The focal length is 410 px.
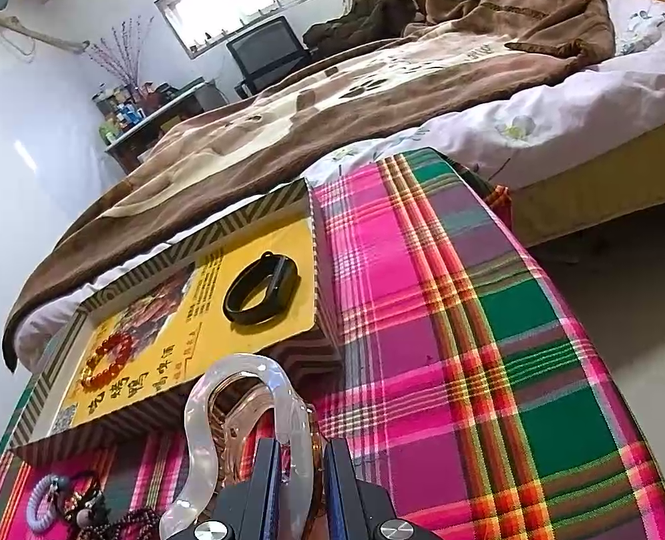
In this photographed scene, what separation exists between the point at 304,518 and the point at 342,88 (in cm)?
127.5

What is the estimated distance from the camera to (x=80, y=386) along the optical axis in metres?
0.357

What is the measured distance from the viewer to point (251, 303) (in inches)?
12.65

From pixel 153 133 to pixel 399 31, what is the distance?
1.685 metres

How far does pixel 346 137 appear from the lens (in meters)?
0.725

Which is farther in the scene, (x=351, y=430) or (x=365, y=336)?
(x=365, y=336)

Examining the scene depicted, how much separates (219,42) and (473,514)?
2.994 meters

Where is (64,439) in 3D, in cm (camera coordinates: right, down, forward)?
(-21.0, 12.4, 25.1)

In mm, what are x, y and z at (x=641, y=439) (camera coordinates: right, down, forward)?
(132, 62, 125)

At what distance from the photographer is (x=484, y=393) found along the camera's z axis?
0.590 feet

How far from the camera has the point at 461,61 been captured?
97.0 cm

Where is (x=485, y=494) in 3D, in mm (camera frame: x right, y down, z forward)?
(64, 87, 140)

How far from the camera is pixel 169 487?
20.9cm

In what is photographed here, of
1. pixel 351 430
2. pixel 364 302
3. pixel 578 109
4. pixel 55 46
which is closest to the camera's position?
pixel 351 430

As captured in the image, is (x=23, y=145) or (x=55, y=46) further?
(x=55, y=46)

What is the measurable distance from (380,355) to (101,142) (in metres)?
2.776

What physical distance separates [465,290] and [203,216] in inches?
23.29

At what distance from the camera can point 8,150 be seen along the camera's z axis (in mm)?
1549

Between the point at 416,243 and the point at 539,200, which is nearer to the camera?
the point at 416,243

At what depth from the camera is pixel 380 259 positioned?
0.301 m

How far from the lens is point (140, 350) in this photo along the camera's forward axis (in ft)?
1.136

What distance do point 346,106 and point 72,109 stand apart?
2.195 m

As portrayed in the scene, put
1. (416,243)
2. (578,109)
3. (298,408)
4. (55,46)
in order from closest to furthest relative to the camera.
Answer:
(298,408)
(416,243)
(578,109)
(55,46)
